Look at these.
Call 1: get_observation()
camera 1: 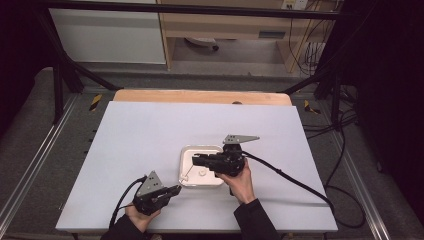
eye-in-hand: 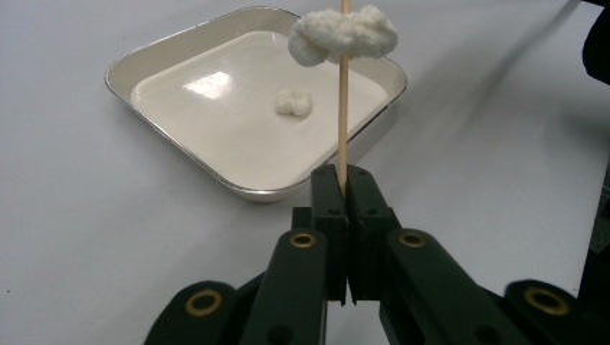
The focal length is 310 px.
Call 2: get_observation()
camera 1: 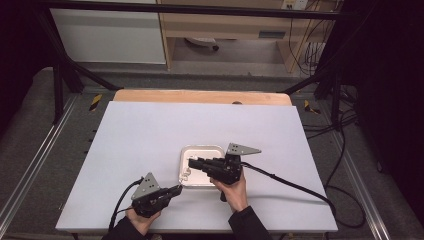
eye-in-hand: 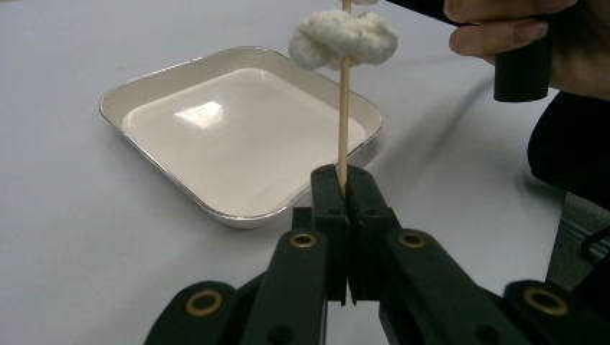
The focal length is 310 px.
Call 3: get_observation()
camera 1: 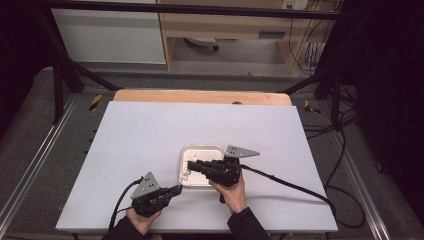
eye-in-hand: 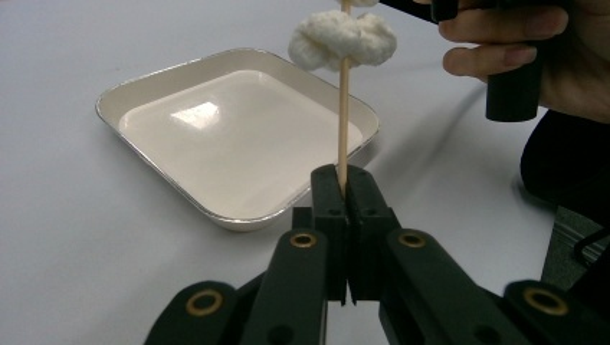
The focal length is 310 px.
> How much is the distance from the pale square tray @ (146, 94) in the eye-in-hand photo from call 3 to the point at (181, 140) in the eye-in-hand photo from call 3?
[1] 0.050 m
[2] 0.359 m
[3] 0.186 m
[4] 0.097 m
1
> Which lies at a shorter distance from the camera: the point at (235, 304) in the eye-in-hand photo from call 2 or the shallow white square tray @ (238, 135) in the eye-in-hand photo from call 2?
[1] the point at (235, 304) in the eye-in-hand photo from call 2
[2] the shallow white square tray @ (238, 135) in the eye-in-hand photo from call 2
1
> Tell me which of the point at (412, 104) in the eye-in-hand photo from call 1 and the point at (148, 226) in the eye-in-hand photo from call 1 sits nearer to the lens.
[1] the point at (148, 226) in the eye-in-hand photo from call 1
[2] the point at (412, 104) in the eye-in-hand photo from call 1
1
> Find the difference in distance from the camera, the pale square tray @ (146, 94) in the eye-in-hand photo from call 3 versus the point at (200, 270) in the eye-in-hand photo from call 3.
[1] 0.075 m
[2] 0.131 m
1
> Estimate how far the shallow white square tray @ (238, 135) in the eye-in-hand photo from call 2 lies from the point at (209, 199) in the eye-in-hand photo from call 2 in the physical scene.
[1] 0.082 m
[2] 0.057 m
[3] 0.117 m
2
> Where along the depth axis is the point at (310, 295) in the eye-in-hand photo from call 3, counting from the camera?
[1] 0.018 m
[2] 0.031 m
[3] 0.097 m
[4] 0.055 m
4
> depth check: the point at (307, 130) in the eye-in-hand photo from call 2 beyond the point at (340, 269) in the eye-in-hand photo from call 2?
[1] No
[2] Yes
2
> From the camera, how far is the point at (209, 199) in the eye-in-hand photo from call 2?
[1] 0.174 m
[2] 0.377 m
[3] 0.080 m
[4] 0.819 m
1
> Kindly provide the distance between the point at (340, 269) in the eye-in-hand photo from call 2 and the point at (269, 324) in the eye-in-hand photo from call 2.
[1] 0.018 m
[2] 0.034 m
2
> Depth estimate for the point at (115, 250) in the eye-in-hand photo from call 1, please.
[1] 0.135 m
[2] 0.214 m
1
